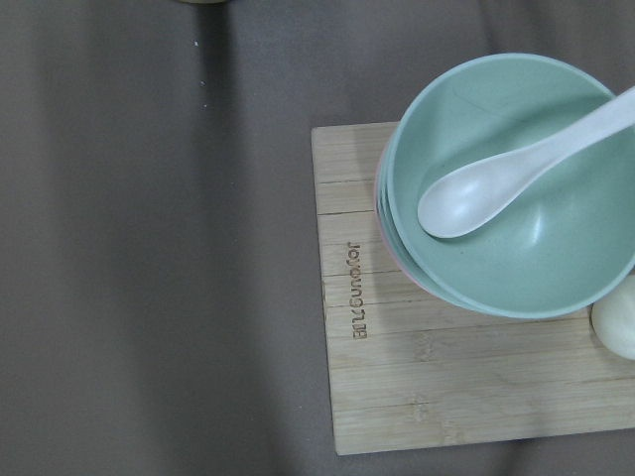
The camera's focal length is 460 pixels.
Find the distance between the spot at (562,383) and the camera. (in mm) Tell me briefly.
Close to 334mm.
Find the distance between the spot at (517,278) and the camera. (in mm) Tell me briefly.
Close to 257mm.
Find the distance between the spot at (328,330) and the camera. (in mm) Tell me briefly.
Close to 330mm.
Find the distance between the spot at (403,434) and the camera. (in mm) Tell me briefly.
Close to 331mm.
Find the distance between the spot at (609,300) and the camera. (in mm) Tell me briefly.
Close to 317mm.
